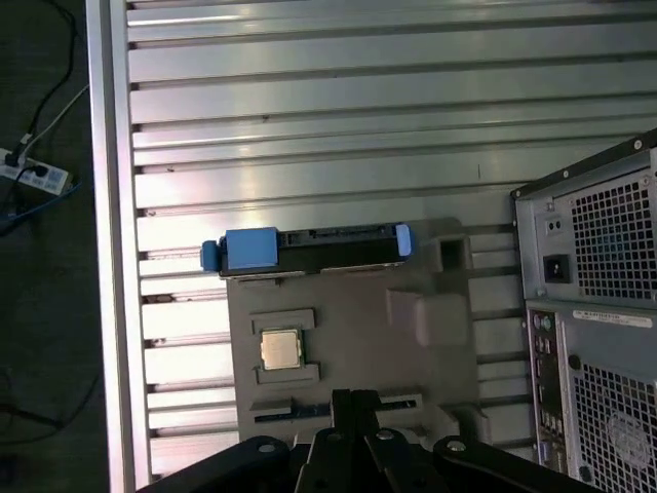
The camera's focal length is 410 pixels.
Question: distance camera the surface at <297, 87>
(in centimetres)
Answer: 38.6 cm.

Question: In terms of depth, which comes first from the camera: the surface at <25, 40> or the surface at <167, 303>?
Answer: The surface at <167, 303>.

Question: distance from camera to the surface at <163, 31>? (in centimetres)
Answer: 38.5 cm.

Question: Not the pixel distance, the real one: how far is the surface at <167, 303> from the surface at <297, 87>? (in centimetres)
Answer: 23.5 cm.

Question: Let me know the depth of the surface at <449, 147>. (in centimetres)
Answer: 38.9 cm.

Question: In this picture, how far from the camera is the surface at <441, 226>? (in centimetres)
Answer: 37.7 cm.

